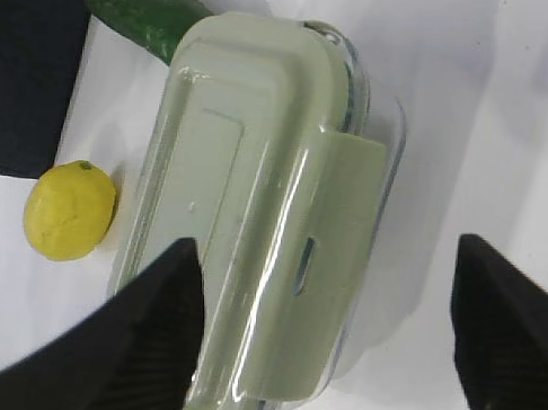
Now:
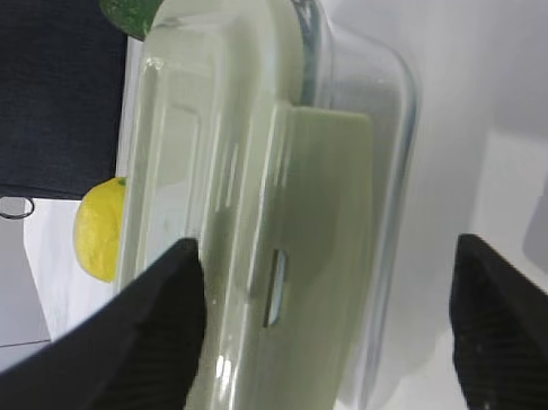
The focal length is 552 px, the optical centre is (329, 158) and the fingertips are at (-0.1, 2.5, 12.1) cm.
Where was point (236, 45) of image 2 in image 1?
[292, 78]
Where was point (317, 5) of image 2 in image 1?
[357, 56]
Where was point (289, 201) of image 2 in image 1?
[325, 202]
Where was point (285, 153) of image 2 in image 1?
[327, 167]
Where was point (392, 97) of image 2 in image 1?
[390, 129]
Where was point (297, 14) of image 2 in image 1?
[345, 62]
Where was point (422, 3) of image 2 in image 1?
[415, 60]
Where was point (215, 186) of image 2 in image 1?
[260, 184]
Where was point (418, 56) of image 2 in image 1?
[407, 99]
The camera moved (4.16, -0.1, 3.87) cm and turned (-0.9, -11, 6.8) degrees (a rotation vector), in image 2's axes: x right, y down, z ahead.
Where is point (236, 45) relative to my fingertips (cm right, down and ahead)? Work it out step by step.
In image 1: (292, 78)
Lens distortion: small
With the camera's turn undone = (292, 78) rotated by (0.9, 11, -6.8) degrees = (388, 67)
Disparity in x = 388 - 236 = 152 px
Pixels from centre = 388 - 329 = 59 px
Depth = (focal length * move right - pixels from centre * move ahead) / disparity = (552 * 4.16 - 59 * 3.87) / 152 = (2296.32 - 228.33) / 152 = 2067.99 / 152 = 13.6 cm
Right of the camera = (x - centre x) * depth / focal length = (236 - 329) * 13.6 / 552 = -2.3 cm
Down from the camera = (y - centre y) * depth / focal length = (45 - 158) * 13.6 / 552 = -2.8 cm
From the fingertips = (right, down, depth) - fingertips = (-2.3, -2.8, 13.6) - (-0.1, 2.5, 12.1) = (-2.2, -5.3, 1.5) cm
Between the fingers? no
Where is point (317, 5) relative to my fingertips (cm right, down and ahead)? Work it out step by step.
In image 1: (357, 56)
Lens distortion: small
With the camera's turn undone = (357, 56) rotated by (0.9, 11, -6.8) degrees = (452, 35)
Disparity in x = 452 - 317 = 135 px
Pixels from centre = 452 - 329 = 123 px
Depth = (focal length * move right - pixels from centre * move ahead) / disparity = (552 * 4.16 - 123 * 3.87) / 135 = (2296.32 - 476.01) / 135 = 1820.31 / 135 = 13.5 cm
Right of the camera = (x - centre x) * depth / focal length = (317 - 329) * 13.5 / 552 = -0.3 cm
Down from the camera = (y - centre y) * depth / focal length = (5 - 158) * 13.5 / 552 = -3.7 cm
From the fingertips = (right, down, depth) - fingertips = (-0.3, -3.7, 13.5) - (-0.1, 2.5, 12.1) = (-0.2, -6.2, 1.4) cm
Between the fingers? no
